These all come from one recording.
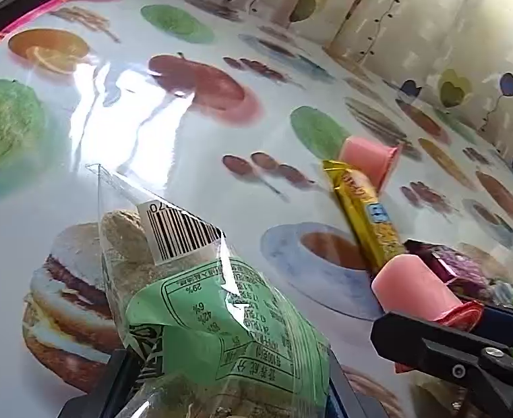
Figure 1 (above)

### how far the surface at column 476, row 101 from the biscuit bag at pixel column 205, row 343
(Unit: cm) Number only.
79.3

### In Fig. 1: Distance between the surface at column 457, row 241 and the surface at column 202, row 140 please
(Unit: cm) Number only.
24.0

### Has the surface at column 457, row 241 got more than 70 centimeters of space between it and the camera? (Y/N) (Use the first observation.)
N

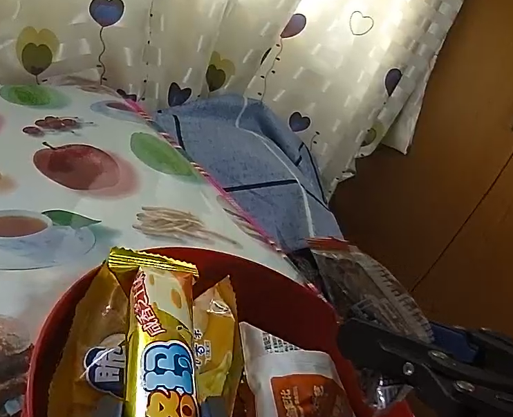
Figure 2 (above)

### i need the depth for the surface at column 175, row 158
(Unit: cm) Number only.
47.5

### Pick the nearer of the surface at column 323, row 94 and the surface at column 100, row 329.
surface at column 100, row 329

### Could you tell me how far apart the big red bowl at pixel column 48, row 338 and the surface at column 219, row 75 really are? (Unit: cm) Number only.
68.4

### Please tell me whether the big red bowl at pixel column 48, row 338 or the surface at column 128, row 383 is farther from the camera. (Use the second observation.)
big red bowl at pixel column 48, row 338

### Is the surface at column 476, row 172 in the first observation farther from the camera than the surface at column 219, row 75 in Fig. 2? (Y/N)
N

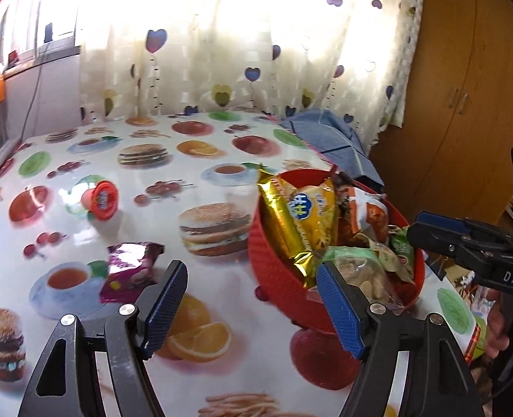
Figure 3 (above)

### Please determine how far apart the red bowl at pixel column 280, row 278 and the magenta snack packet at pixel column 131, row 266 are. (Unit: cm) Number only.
12.3

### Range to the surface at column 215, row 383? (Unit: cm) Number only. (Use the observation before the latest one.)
17.7

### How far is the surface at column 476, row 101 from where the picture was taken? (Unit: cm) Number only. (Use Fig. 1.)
69.8

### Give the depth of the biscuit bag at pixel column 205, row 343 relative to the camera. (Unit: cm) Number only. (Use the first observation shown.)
7.7

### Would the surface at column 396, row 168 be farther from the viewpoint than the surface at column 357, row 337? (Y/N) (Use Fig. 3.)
Y

